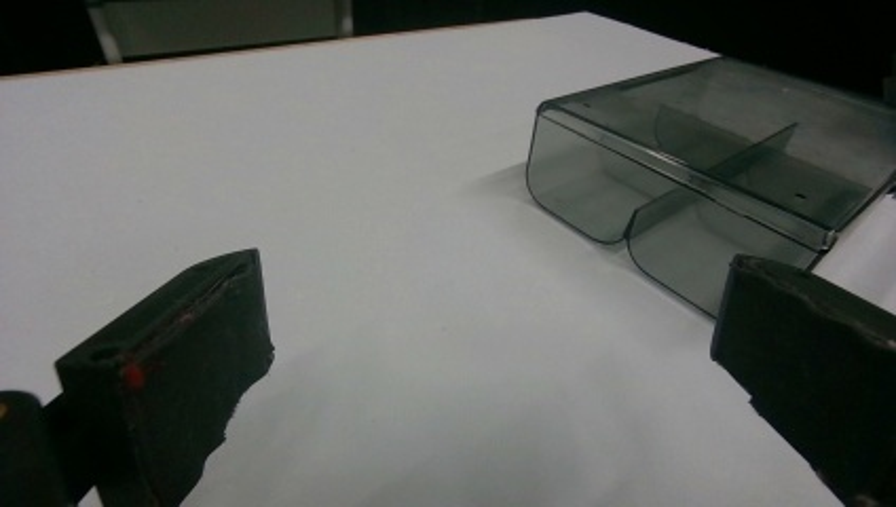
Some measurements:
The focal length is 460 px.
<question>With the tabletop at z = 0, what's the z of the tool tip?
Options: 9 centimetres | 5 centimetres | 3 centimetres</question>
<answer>5 centimetres</answer>
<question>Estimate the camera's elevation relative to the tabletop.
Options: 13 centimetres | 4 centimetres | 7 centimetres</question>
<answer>13 centimetres</answer>
